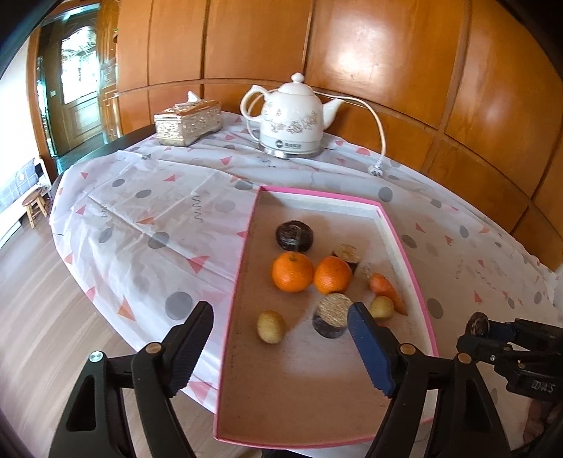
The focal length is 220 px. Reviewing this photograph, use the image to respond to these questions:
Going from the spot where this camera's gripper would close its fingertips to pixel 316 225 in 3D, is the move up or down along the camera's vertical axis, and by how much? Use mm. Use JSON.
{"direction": "up", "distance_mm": 62}

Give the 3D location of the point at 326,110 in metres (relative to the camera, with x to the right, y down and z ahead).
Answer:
(0.106, -0.305, 0.413)

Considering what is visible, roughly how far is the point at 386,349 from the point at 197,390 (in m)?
0.17

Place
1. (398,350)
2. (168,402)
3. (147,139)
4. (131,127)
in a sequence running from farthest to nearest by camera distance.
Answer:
(131,127) → (147,139) → (398,350) → (168,402)

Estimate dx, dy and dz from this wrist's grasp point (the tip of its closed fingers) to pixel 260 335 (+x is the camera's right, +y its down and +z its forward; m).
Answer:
(-0.016, 0.040, 0.037)

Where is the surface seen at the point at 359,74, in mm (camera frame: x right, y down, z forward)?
(199, -428, 388)

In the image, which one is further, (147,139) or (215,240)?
(147,139)

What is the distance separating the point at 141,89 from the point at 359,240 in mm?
1163

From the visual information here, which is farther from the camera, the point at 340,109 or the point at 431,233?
the point at 340,109

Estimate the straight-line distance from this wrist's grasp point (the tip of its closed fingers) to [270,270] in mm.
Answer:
103

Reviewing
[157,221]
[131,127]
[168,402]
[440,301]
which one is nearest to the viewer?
[168,402]

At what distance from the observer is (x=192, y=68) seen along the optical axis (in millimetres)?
543

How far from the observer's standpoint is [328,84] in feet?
1.46

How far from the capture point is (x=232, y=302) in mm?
170

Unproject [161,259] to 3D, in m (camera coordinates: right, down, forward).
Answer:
(-0.139, 0.017, 0.227)

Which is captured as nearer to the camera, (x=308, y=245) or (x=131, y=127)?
(x=308, y=245)

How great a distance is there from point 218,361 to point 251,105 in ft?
1.92

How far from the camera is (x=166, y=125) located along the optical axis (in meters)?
0.44

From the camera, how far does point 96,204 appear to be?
0.951ft

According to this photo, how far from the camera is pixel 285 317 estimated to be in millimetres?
195

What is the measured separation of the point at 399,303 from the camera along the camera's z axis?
205 mm

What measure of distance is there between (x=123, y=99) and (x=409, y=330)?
149.6 centimetres

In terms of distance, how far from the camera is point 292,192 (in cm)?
30.6

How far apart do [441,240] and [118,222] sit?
557mm

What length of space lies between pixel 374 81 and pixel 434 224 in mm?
373

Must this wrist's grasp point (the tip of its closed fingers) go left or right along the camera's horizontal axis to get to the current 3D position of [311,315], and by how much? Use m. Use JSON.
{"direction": "right", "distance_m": 0.031}

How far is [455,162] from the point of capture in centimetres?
39.8
